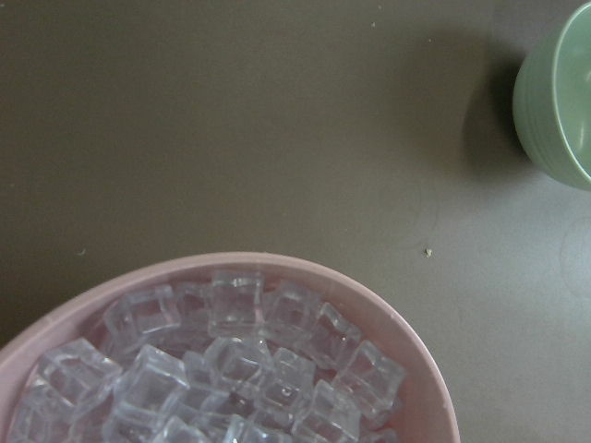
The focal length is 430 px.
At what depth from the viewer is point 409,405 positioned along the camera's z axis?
0.192 metres

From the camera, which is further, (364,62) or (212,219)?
(364,62)

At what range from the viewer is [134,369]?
0.148 m

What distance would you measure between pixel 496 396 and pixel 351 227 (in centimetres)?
18.0

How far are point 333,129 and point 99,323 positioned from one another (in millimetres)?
182

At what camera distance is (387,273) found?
0.286 metres

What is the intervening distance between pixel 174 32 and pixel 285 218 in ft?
0.396

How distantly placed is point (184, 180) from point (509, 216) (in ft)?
0.803

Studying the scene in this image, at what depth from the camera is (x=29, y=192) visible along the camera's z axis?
0.207 meters

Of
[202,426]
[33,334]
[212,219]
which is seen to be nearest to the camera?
[33,334]

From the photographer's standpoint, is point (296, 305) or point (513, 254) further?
point (513, 254)

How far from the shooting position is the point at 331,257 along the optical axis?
0.887ft

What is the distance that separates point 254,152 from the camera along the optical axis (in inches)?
9.89

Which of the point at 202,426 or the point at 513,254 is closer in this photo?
the point at 202,426

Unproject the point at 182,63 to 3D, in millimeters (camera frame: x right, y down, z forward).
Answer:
(-63, -87, 235)

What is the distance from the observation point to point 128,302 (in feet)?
0.479

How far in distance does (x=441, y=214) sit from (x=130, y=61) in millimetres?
221

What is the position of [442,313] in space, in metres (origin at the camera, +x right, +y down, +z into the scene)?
(0.104, 0.066, 0.304)

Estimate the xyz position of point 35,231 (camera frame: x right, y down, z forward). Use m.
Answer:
(-0.128, 0.005, 0.208)

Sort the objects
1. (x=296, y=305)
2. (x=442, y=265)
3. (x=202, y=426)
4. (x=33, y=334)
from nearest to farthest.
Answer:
(x=33, y=334) < (x=202, y=426) < (x=296, y=305) < (x=442, y=265)

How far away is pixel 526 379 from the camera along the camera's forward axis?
0.335m

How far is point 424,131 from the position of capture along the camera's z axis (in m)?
0.298

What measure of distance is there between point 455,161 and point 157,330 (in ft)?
0.790
